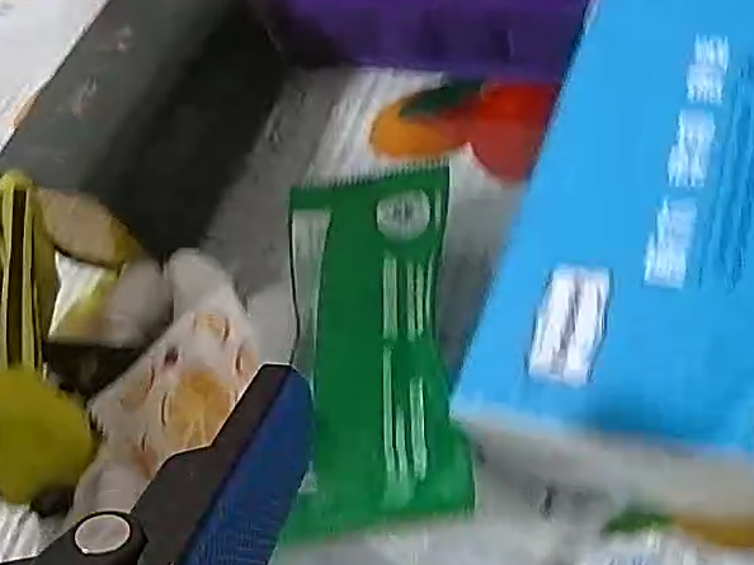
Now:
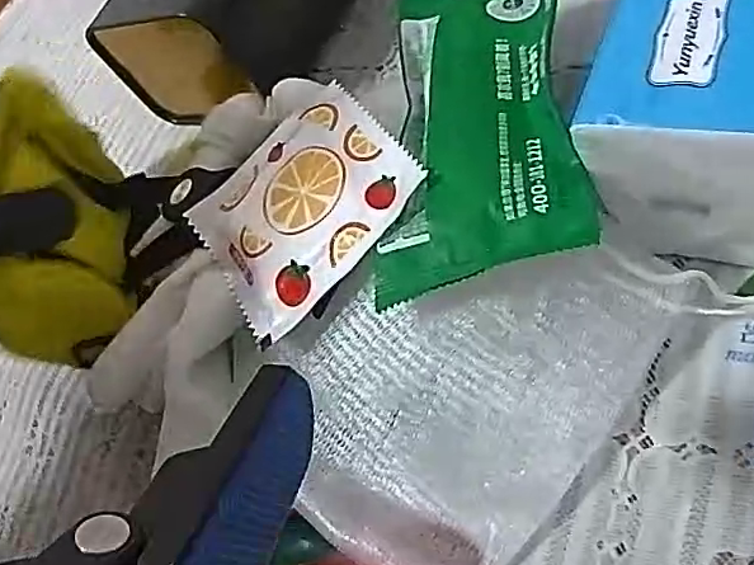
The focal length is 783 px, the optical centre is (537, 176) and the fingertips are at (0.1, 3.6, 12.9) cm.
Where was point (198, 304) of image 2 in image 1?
[107, 493]
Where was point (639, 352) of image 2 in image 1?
out of view
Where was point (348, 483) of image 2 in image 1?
out of view
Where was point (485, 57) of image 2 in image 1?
[373, 279]
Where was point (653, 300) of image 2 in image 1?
[522, 545]
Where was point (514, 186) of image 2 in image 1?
[396, 445]
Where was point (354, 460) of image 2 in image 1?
out of view
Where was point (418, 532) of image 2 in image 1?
out of view
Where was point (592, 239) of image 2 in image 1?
[466, 504]
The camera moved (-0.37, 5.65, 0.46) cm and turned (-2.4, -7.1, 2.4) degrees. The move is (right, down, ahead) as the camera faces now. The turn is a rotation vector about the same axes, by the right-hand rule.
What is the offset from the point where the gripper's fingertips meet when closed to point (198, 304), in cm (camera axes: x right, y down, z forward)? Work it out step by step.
Same point in image 1: (107, 493)
Lens distortion: too large to triangulate
Depth ~ 20.4 cm
Right of the camera ~ -9.6 cm
Down from the camera ~ 3.6 cm
Offset = (right, down, depth) - fingertips = (-9.6, 3.6, 20.4) - (0.1, 3.6, 12.9) = (-9.7, 0.0, 7.5) cm
Between the fingers? no
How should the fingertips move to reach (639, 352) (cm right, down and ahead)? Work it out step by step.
Same point in image 1: out of view, so can't triangulate
Depth ~ 18.5 cm
Right of the camera = (x - centre x) * depth / focal length = (639 - 537) * 18.5 / 783 = 2.4 cm
Down from the camera = (y - centre y) * depth / focal length = (352 - 176) * 18.5 / 783 = 4.2 cm
Offset = (right, down, depth) - fingertips = (2.4, 4.2, 18.5) - (0.1, 3.6, 12.9) = (2.3, 0.6, 5.6) cm
Between the fingers? no
